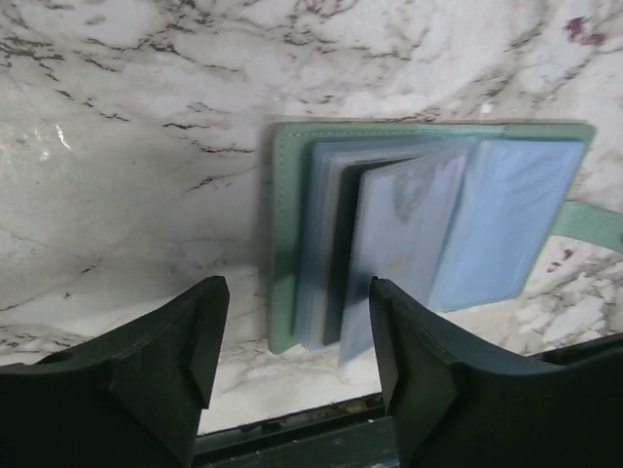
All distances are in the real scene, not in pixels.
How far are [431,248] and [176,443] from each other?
121 millimetres

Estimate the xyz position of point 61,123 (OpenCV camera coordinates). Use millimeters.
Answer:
(-73, -33, 109)

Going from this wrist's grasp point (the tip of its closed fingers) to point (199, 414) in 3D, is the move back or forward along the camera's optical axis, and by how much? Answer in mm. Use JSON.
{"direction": "back", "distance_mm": 39}

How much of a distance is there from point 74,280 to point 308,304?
8.7 cm

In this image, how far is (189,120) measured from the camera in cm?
12.1

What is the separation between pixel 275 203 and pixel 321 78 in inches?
1.86

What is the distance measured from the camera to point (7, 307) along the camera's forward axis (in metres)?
0.132

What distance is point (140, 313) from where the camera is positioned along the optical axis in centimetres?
15.1

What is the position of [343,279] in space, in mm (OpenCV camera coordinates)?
(11, 16, 153)

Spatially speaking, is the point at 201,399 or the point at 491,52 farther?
the point at 491,52

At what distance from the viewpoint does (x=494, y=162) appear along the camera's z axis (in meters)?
0.166

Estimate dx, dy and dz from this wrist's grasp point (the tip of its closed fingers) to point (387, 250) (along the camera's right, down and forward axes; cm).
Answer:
(3.5, -1.4, 0.1)

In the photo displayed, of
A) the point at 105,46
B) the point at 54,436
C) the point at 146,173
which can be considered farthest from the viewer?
the point at 146,173

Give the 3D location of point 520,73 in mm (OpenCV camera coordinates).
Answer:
(84, -68, 155)

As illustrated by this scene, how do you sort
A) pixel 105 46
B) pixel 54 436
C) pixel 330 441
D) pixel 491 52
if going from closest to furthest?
pixel 54 436
pixel 105 46
pixel 491 52
pixel 330 441

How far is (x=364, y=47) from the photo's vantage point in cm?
12.8

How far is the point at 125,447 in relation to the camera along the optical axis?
70 mm

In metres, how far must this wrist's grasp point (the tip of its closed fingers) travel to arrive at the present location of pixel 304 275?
0.008

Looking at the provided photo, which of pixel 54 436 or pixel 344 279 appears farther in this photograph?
pixel 344 279

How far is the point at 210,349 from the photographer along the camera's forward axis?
0.398 feet

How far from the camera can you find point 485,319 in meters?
0.241

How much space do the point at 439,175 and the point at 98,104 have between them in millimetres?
118

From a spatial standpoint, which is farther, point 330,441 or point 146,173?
point 330,441

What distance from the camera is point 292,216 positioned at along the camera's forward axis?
0.150 meters

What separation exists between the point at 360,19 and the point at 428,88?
0.038m

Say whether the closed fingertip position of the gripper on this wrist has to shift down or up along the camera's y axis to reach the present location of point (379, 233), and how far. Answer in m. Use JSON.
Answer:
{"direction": "up", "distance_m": 0.021}

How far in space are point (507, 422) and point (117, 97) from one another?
123 mm
